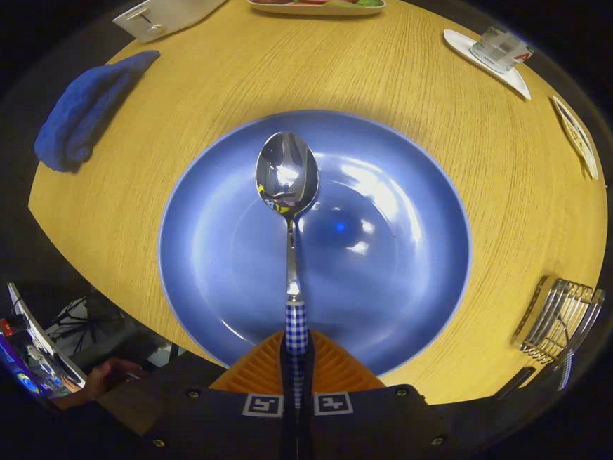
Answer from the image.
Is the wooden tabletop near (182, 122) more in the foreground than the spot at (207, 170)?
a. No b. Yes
a. No
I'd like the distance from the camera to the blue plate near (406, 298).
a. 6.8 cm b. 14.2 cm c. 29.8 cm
b. 14.2 cm
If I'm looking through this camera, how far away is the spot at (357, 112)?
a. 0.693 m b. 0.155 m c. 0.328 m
b. 0.155 m
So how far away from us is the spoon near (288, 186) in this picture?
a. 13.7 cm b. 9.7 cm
a. 13.7 cm
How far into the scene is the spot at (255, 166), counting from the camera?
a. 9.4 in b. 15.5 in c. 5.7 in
c. 5.7 in
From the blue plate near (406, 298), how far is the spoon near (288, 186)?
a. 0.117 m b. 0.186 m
a. 0.117 m
